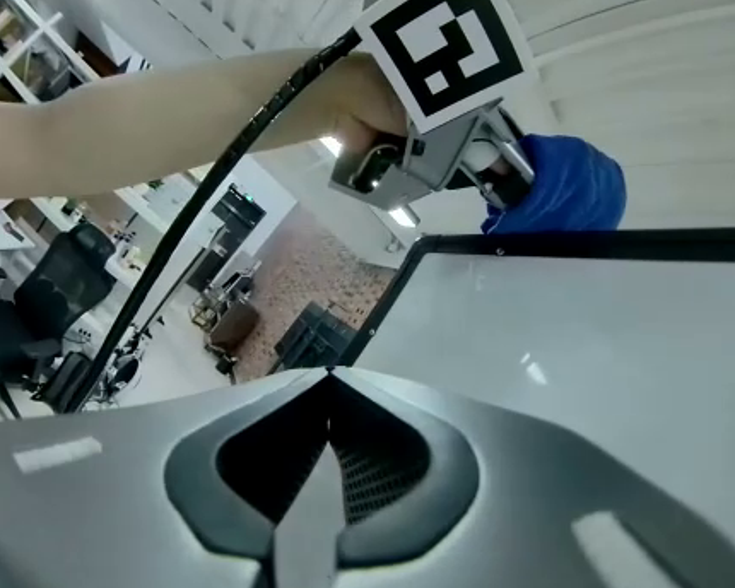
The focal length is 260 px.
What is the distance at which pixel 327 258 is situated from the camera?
2544 mm

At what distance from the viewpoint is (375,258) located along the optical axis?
7.659ft

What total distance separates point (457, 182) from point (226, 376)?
3.75m

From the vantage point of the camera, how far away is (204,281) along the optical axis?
359.1 centimetres

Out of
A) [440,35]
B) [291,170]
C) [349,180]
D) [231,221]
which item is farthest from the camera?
[231,221]

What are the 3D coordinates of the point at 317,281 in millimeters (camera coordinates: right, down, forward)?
(-491, -120, 2505)

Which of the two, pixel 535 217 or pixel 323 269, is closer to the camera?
pixel 535 217

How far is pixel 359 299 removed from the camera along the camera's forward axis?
2057 millimetres

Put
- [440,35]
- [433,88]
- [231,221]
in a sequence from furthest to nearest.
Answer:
[231,221], [433,88], [440,35]

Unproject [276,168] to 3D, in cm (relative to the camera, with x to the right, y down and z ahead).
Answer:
(-74.0, -101.9, 186.8)

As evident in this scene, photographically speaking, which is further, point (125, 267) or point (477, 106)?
point (125, 267)

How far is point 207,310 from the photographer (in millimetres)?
3523

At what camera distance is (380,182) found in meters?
0.20

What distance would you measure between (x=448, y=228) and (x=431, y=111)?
1.95 meters

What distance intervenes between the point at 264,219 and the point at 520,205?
4038mm

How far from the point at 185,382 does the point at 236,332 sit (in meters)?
1.04

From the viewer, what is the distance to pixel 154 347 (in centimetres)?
227.4

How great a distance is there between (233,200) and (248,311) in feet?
5.67

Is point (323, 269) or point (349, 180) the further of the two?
point (323, 269)

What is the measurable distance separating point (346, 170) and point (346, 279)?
2.05m

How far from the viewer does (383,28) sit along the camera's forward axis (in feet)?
0.29

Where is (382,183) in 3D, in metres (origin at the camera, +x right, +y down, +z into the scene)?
(0.013, -0.089, 0.198)

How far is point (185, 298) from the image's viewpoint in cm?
347.2
